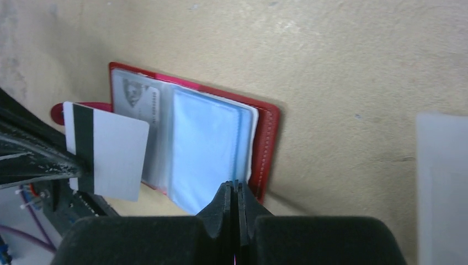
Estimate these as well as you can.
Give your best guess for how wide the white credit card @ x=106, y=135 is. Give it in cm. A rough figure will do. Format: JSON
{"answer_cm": 5}
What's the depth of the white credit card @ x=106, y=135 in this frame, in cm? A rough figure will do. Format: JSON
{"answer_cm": 17}
